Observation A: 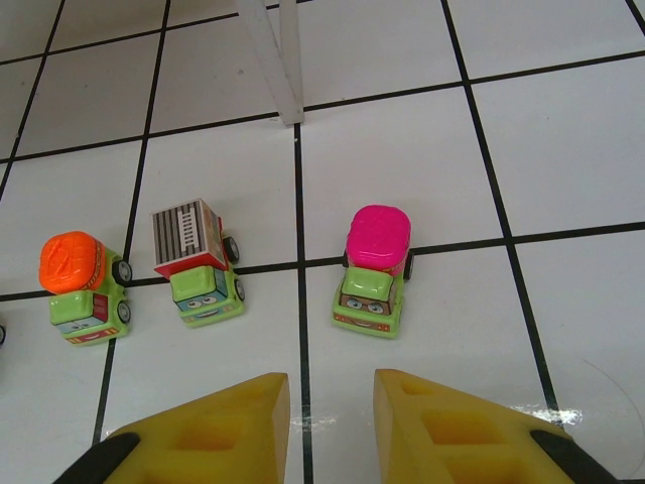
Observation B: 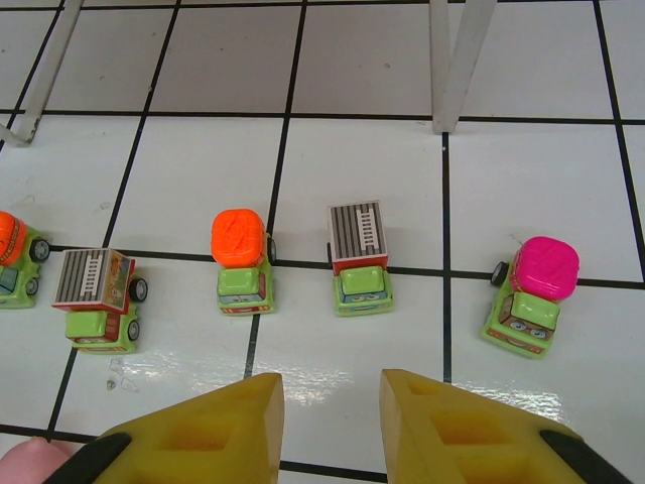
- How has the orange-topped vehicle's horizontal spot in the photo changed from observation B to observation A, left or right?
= left
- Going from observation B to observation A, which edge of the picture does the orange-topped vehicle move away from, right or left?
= right
